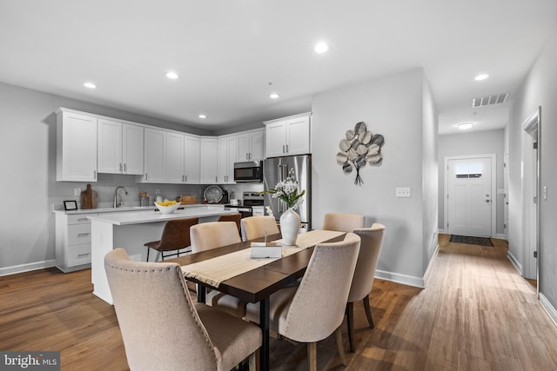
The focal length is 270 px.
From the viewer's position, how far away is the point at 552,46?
2.49m

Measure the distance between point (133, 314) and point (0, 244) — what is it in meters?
4.09

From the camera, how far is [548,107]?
256 centimetres

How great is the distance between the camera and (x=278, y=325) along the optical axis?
148cm

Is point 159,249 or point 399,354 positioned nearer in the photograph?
point 399,354

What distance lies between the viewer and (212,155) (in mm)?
5984

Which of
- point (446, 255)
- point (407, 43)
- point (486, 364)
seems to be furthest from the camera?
point (446, 255)

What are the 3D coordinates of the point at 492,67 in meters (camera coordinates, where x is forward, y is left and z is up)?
(3.18, -2.54, 1.40)

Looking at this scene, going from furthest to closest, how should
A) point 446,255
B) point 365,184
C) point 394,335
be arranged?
1. point 446,255
2. point 365,184
3. point 394,335

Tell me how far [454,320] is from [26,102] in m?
5.86

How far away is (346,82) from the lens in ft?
11.7

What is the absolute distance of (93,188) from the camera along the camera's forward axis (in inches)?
178

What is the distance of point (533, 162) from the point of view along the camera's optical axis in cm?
324

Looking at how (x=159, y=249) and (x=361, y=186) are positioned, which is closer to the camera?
(x=159, y=249)

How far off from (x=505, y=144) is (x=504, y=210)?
4.89 feet

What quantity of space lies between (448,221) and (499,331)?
518 cm

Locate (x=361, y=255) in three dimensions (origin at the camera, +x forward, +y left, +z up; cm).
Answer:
(188, -58, -49)

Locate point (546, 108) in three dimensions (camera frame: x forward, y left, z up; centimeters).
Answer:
(261, -262, 76)

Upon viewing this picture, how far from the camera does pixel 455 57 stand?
2943 mm

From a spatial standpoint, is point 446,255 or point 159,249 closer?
point 159,249

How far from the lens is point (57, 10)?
215 centimetres

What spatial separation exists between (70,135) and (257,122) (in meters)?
3.26

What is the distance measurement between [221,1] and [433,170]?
13.2 feet
